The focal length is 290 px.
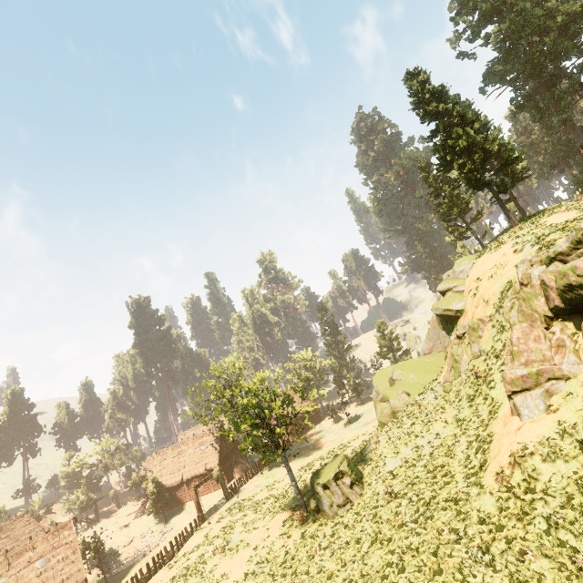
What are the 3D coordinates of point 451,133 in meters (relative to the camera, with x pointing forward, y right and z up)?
(23.48, 12.88, 12.73)

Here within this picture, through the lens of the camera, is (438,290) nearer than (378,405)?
Yes

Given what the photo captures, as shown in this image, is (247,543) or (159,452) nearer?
(247,543)

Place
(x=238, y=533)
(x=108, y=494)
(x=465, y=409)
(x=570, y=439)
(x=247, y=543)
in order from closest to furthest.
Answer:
(x=570, y=439) → (x=465, y=409) → (x=247, y=543) → (x=238, y=533) → (x=108, y=494)

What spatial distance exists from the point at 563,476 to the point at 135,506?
66817 mm

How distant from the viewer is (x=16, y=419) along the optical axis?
260ft

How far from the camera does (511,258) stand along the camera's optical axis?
18.3m

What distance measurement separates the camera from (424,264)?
78250mm

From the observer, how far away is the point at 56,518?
2613 inches

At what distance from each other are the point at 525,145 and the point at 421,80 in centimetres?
5633

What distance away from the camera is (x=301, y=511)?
21.7 m

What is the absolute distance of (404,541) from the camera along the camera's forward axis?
12375mm

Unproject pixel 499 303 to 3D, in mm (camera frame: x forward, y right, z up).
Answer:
(17734, 12663, -748)

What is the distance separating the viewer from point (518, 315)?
15742mm

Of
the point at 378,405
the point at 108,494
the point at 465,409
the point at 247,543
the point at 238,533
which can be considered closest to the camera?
the point at 465,409

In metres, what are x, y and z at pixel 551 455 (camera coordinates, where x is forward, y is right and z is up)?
(10.13, 9.04, -5.72)

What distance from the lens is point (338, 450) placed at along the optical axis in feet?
111

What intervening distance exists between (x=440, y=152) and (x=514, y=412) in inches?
822

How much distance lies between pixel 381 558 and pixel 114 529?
52.3 meters

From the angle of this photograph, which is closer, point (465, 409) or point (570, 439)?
point (570, 439)

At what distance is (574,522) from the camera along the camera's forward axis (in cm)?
840

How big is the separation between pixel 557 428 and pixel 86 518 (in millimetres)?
70931

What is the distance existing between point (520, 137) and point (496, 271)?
6628 cm
